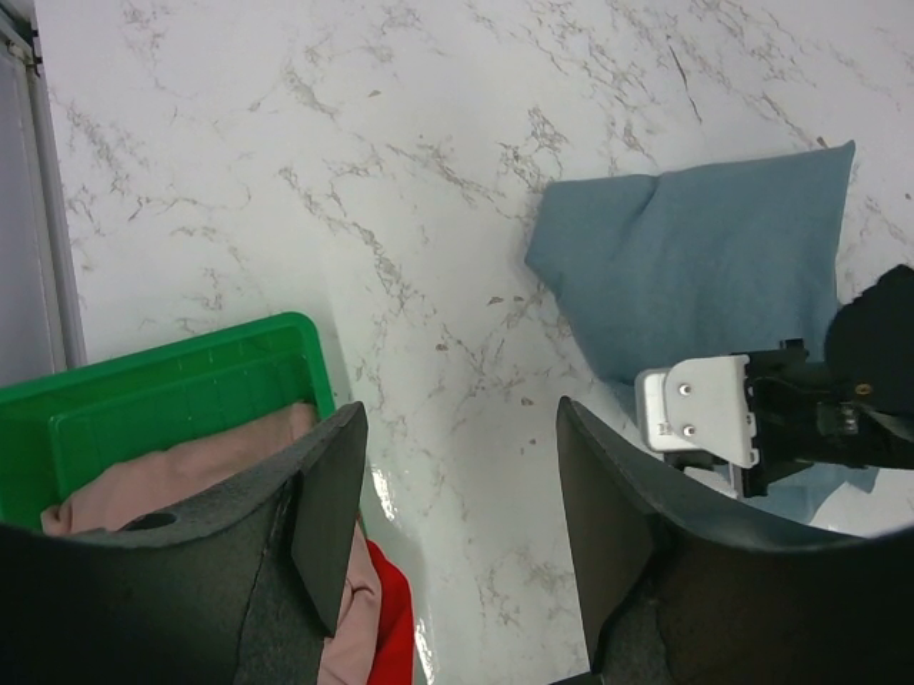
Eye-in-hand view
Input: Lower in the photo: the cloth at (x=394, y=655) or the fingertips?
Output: The cloth at (x=394, y=655).
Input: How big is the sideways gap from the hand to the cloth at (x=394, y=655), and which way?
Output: 4.3 centimeters left.
